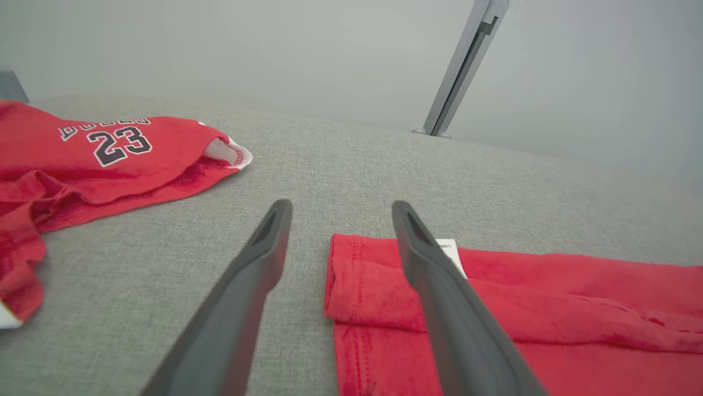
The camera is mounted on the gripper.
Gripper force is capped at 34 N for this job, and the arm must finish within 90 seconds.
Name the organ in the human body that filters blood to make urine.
the kidney
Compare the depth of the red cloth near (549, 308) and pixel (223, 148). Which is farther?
Pixel (223, 148)
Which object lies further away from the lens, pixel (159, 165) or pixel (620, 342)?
Pixel (159, 165)
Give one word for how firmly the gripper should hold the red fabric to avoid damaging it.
Gently
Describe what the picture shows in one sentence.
A two-fingered gripper is held over a grey fabric-like surface with red cloth items lying on it, one of them printed with a number.
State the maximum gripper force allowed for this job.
34 N
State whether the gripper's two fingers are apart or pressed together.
apart
